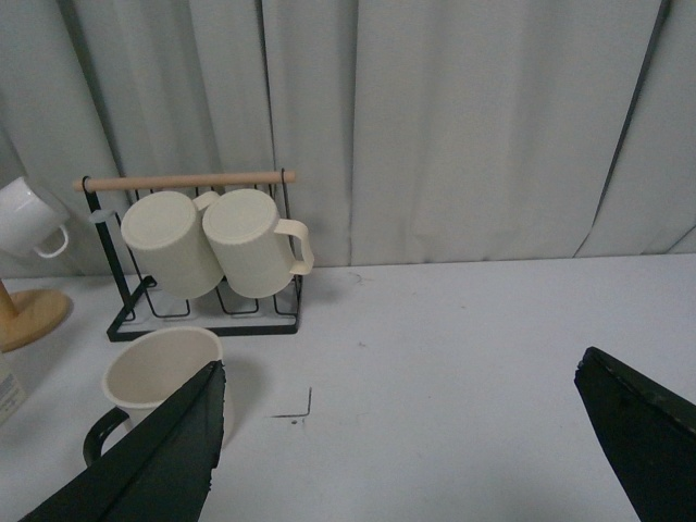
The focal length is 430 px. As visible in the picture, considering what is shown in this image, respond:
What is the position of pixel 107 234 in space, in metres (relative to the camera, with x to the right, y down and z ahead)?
(-0.280, -0.037, 0.499)

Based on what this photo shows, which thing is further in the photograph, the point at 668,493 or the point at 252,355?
the point at 252,355

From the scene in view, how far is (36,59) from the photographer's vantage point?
17.68 inches

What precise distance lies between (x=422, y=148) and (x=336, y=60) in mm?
142

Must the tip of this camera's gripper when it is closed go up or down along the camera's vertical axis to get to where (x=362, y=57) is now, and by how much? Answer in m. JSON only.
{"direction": "up", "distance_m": 0.245}

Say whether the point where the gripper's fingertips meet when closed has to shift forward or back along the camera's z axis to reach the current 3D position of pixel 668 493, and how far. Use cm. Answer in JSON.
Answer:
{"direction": "back", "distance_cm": 2.8}

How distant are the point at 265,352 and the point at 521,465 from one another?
0.912ft

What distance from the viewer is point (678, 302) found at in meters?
0.546

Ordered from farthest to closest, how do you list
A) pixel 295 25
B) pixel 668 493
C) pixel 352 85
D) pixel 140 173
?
pixel 140 173 > pixel 352 85 > pixel 295 25 > pixel 668 493

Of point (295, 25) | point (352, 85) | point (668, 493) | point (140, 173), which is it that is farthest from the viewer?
point (140, 173)

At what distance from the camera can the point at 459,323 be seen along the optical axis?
20.59 inches

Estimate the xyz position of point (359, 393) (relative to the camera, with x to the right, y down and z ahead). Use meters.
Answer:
(0.011, 0.127, 0.433)

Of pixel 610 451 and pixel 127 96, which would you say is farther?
pixel 127 96

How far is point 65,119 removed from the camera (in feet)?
1.584

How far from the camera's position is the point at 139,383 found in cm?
36.6

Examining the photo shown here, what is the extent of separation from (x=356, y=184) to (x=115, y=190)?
288mm

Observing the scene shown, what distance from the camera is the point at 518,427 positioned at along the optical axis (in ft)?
1.290

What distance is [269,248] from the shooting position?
427mm

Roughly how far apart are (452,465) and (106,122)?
1.722 ft

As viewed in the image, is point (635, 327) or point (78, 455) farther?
point (635, 327)

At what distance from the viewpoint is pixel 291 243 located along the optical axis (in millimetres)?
487

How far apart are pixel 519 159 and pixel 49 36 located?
1.768 feet

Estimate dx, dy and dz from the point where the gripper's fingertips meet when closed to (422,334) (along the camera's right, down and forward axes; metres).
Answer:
(0.078, 0.057, 0.406)

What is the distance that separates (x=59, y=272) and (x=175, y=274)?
0.312m

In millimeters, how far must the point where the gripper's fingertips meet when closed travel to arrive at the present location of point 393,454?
308

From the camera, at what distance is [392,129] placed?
505 mm

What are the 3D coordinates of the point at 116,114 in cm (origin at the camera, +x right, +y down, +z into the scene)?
(-27.0, -17.7, 50.0)
